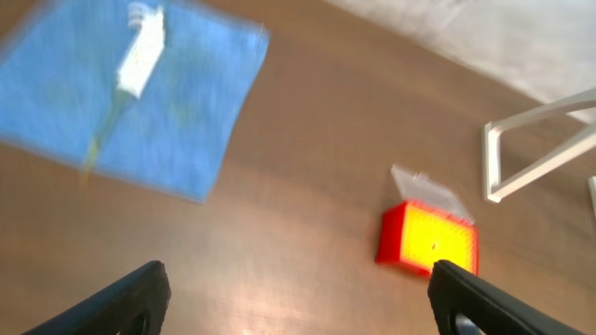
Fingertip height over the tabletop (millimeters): 292
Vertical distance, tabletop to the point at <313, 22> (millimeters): 0
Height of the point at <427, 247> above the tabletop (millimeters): 56
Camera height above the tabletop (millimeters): 389
